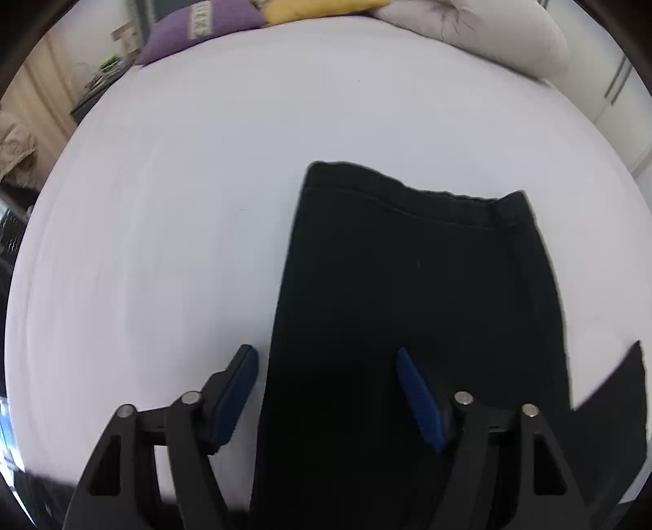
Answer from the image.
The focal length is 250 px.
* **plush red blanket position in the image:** not in frame
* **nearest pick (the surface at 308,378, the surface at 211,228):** the surface at 308,378
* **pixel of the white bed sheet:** 183,203
